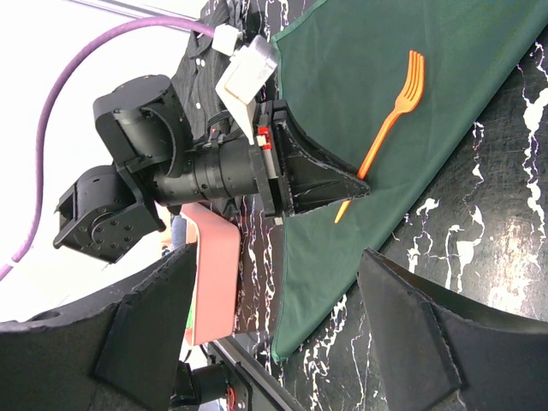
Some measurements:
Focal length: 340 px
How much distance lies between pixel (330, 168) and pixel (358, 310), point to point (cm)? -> 16.1 centimeters
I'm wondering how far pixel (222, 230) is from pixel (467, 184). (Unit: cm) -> 41.3 centimeters
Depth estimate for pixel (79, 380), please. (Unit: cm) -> 6.3 centimeters
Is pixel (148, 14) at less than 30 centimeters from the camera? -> no
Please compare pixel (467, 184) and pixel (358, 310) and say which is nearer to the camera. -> pixel (467, 184)
